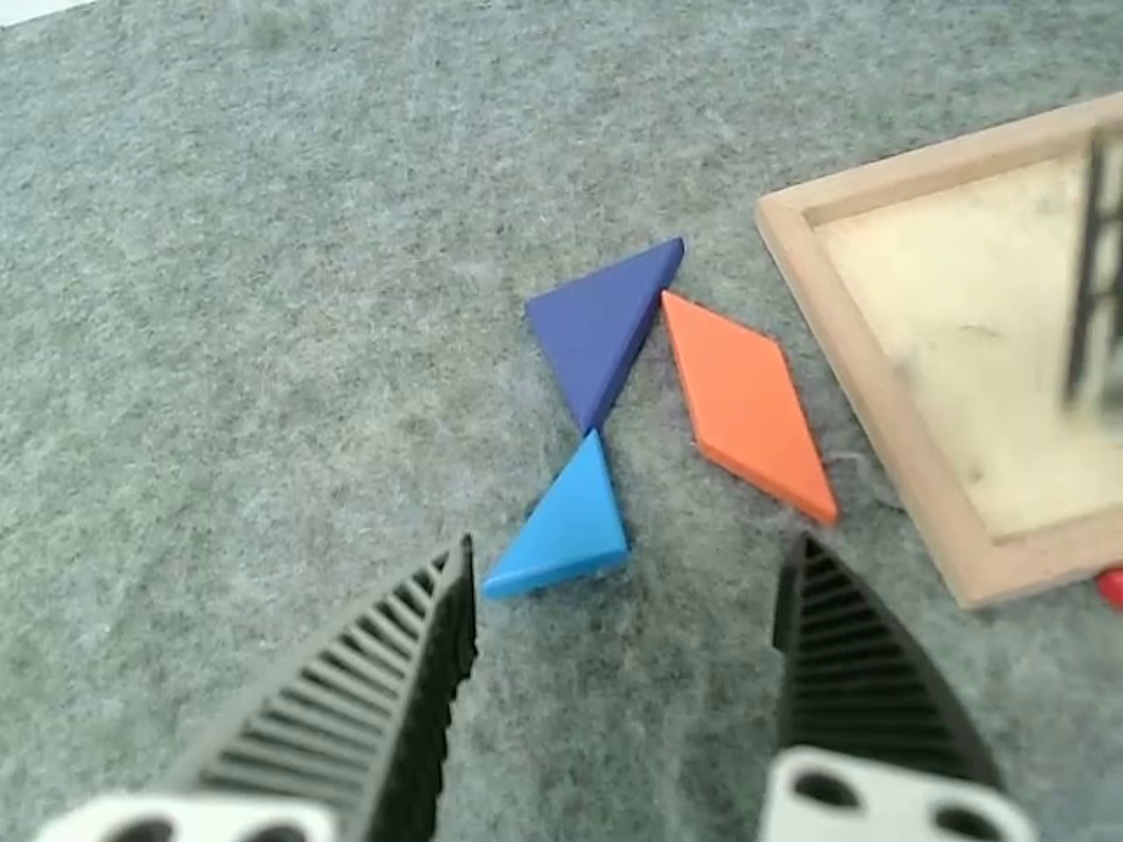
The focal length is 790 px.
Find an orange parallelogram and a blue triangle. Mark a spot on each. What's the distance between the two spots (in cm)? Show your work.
Orange parallelogram: pixel (746, 404), depth ≈ 19.3 cm
Blue triangle: pixel (565, 528), depth ≈ 18.0 cm
Offset in the image plane ≈ 5.3 cm
Depth offset = 19.3 - 18.0 = 1.3 cm
Straight-line distance = sqrt(offset in the image plane^2 + depth offset^2) = sqrt(5.3^2 + 1.3^2) = 5.5 cm
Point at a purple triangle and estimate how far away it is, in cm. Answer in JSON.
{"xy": [600, 320], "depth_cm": 21.2}
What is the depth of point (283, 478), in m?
0.211
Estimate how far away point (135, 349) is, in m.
0.245
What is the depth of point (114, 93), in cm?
31.6
